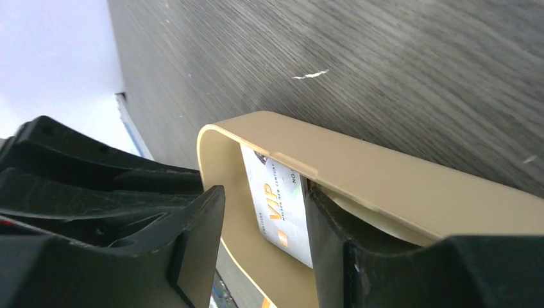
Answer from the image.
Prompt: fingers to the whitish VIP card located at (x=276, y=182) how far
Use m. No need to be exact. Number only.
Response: 0.01

